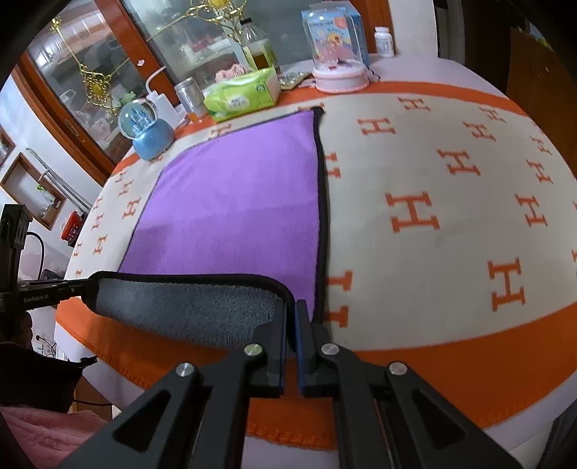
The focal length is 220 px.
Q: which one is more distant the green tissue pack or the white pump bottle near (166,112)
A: The white pump bottle
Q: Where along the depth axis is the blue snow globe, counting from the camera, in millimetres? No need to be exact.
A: Approx. 341 mm
